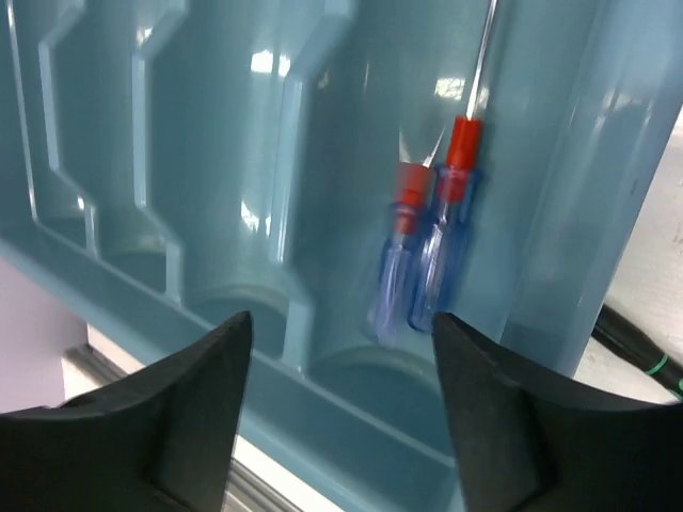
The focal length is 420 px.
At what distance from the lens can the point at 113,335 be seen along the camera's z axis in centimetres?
29.8

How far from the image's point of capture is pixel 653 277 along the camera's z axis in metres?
0.190

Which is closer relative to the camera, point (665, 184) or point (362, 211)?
point (665, 184)

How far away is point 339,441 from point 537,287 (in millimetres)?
138

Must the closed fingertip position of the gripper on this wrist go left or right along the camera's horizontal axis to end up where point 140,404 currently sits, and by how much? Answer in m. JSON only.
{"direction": "left", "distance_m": 0.033}

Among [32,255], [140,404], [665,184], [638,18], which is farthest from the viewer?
[32,255]

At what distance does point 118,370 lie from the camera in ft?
1.680

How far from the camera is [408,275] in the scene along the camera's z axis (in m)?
0.238

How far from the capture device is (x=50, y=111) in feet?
1.029

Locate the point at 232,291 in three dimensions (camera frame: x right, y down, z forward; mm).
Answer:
(-90, 26, 330)

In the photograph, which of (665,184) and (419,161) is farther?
(419,161)

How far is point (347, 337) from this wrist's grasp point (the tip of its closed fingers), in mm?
122

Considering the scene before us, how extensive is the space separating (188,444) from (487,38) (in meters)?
0.208

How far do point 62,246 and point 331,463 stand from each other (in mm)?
337

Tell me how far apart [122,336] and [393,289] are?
0.639 ft

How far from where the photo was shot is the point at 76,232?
0.410m

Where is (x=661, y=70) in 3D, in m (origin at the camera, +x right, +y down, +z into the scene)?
(0.080, -0.048, 0.106)

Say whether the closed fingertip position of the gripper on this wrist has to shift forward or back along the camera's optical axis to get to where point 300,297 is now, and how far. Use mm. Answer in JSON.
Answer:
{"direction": "forward", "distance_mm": 87}

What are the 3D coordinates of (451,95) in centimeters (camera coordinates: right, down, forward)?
(5.3, -8.3, 21.1)

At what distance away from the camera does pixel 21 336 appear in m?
0.520

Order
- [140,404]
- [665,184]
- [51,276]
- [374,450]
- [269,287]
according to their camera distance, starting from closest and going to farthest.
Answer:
[140,404] < [665,184] < [374,450] < [269,287] < [51,276]

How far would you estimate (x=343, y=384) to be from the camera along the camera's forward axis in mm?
255

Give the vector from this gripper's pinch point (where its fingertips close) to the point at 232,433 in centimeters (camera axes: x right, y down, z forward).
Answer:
(-3.1, 2.7, -2.8)

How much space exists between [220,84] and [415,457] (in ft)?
0.830

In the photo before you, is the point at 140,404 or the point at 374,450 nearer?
the point at 140,404

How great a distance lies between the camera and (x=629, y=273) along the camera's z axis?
195 mm

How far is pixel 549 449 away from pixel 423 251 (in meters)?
0.169
